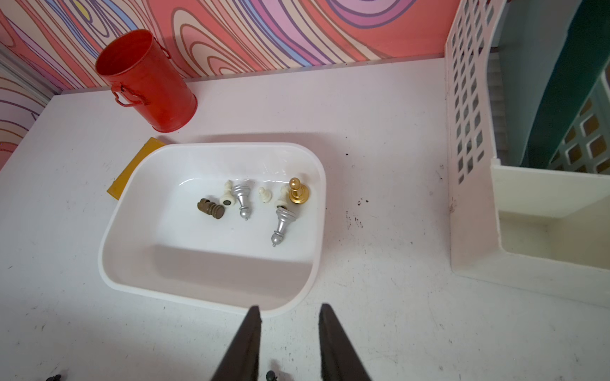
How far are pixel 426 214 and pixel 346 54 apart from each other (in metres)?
0.288

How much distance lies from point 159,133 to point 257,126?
19.1cm

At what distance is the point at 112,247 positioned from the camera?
26.6cm

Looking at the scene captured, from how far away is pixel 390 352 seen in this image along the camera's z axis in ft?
0.759

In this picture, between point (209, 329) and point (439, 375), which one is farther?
point (209, 329)

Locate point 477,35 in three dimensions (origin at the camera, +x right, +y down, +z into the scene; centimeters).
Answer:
(17.5, -14.8, 24.7)

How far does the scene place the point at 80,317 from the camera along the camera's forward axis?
0.961ft

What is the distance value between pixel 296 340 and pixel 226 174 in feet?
0.708

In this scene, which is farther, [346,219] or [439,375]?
[346,219]

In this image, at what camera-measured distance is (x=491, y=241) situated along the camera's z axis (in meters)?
0.180

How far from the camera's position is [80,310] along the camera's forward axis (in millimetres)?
297

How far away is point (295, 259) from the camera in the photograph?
0.914ft

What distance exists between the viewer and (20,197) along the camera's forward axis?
40.5 cm

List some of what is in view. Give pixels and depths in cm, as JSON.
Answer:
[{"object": "gold pawn", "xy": [296, 191], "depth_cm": 29.6}, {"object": "red cup", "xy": [147, 81], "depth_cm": 33.0}, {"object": "box", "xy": [206, 274], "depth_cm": 28.9}]

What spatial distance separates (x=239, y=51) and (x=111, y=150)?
0.957 feet

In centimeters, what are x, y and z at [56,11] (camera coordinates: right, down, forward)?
(-45.6, -30.8, 39.5)

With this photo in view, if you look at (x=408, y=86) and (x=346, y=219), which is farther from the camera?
(x=408, y=86)

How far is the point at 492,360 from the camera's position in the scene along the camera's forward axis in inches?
8.62
